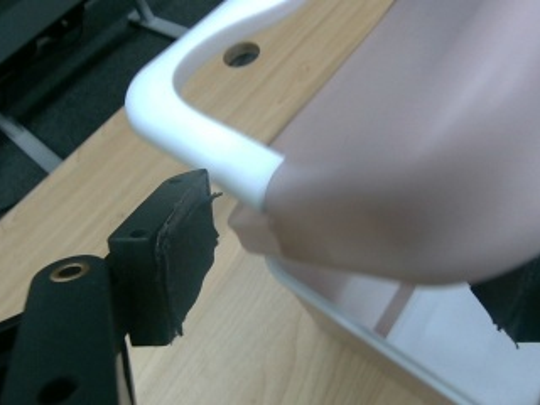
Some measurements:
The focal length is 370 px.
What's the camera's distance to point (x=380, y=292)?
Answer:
7.3 in.
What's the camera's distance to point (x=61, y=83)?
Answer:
67.5 in.
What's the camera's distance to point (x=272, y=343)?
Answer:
11.5 in.
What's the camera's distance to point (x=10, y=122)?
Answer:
59.6 in.
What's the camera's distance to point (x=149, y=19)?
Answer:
68.5 in.
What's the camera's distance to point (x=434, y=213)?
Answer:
2.8 in.
